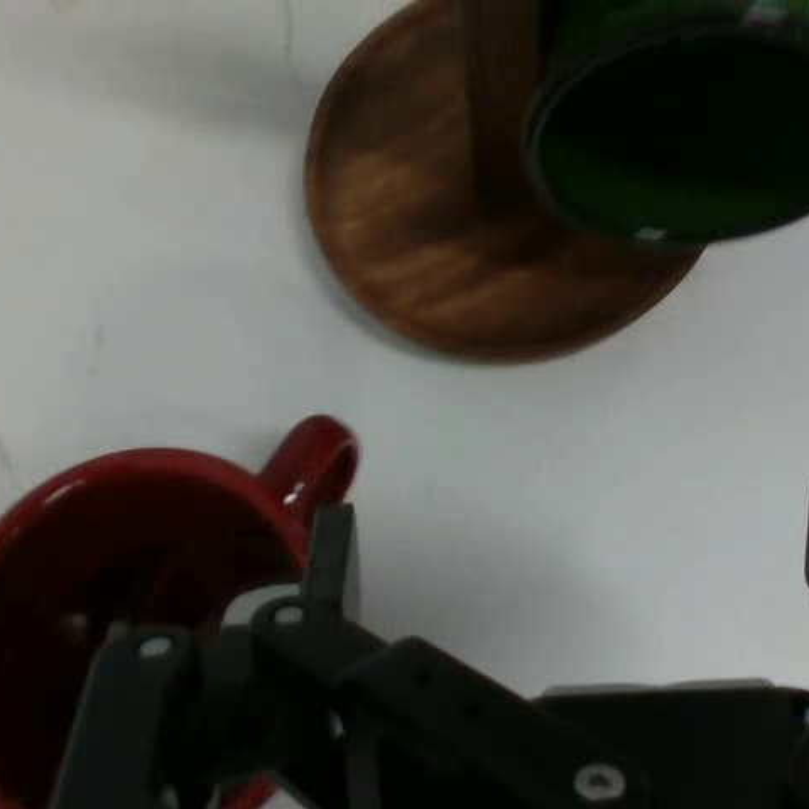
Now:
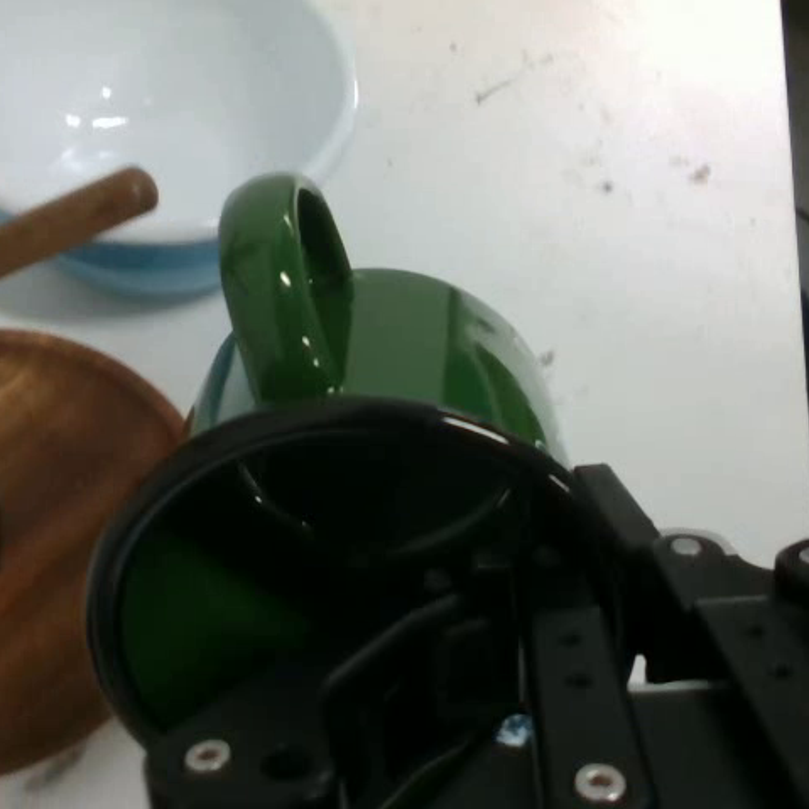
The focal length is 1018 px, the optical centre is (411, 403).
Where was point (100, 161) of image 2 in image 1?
out of view
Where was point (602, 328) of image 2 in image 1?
out of view
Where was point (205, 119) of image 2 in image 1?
out of view
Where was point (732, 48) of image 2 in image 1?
out of view
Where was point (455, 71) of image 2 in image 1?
out of view
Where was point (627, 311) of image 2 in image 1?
out of view
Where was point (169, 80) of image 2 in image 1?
out of view
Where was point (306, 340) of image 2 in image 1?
out of view
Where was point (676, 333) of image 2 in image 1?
out of view
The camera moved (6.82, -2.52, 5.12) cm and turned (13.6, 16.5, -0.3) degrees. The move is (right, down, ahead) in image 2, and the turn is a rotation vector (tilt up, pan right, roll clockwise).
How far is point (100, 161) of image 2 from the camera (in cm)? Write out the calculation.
Match in image 1: out of view, so can't triangulate
Depth ≈ 40.4 cm
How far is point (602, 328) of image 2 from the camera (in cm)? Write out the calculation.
Match in image 1: out of view, so can't triangulate
Depth ≈ 42.5 cm
